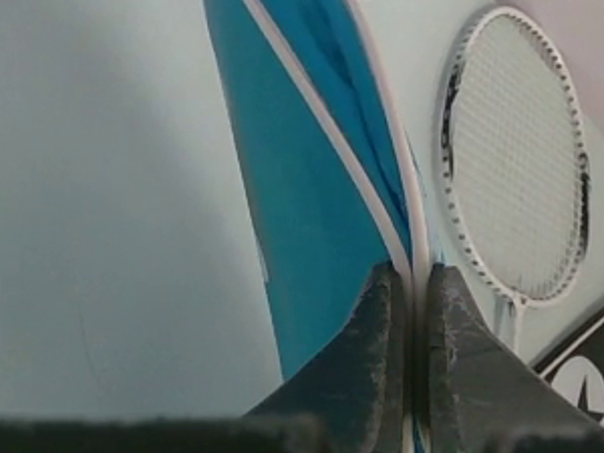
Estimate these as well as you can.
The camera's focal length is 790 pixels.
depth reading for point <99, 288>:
36.6 centimeters
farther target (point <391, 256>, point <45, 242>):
point <45, 242>
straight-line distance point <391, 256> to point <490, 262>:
42.5 centimeters
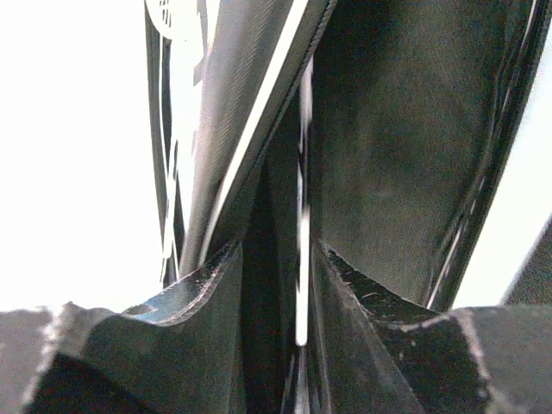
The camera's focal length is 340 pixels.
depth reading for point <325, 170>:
20.1 centimeters
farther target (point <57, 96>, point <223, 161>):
point <57, 96>
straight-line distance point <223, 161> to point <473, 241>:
10.5 centimeters
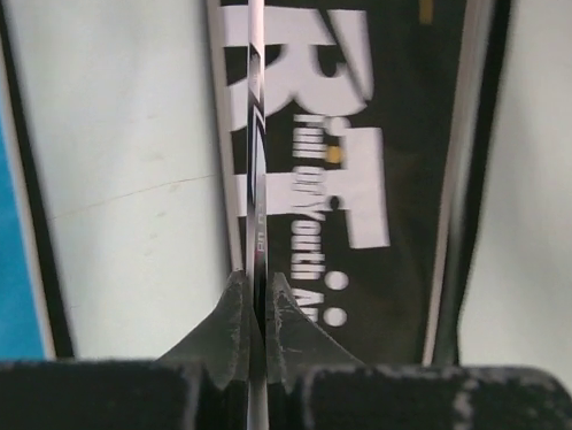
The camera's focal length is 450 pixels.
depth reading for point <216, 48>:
30.0 centimeters
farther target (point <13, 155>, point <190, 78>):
point <190, 78>
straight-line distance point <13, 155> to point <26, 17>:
9.8 centimeters
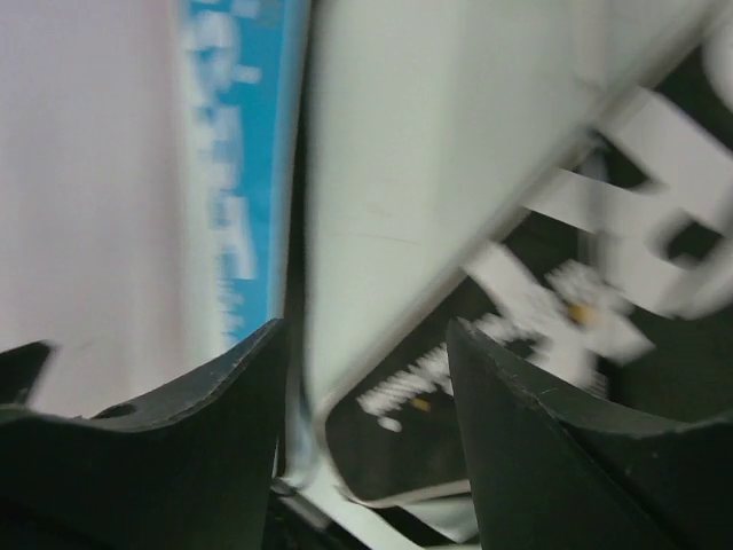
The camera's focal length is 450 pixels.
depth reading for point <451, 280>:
32.8 centimeters
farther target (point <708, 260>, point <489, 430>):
point <708, 260>
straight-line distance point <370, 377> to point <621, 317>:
20.7 centimeters
